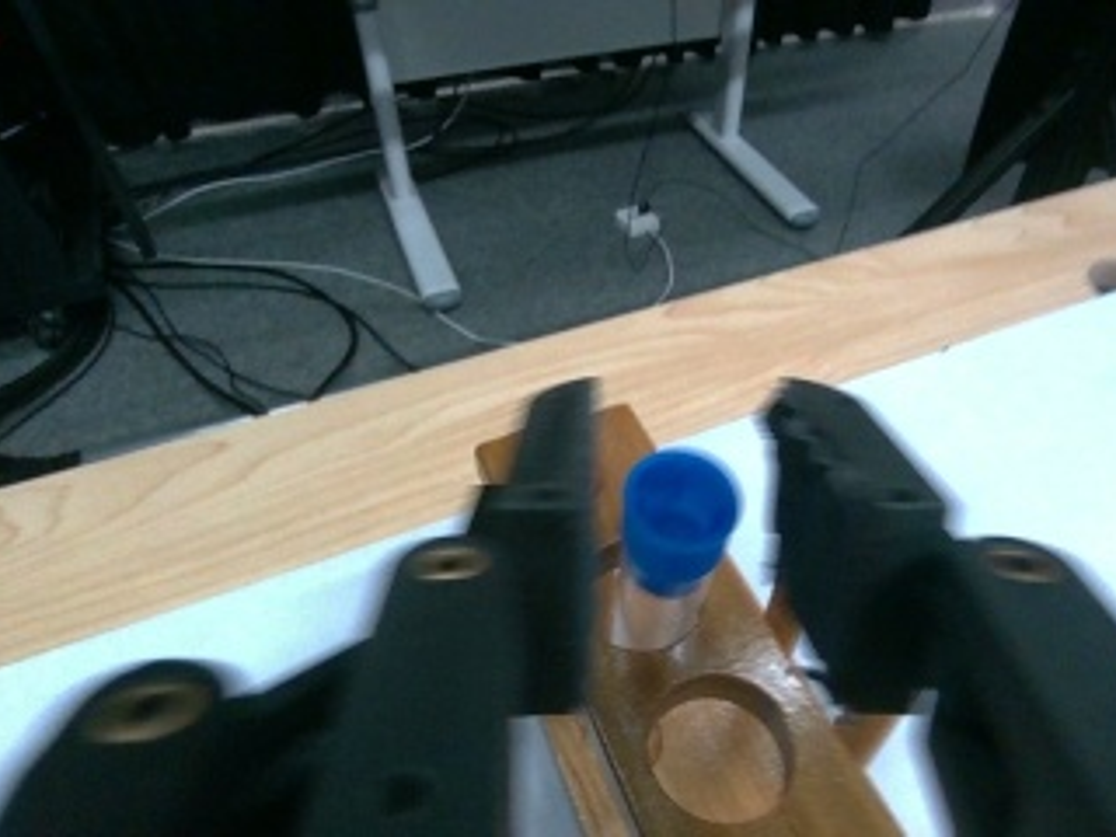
Before I pick it up, is the blue cap at pixel (x=681, y=500) wider than 3 centimeters? Answer yes or no.
Answer:
No
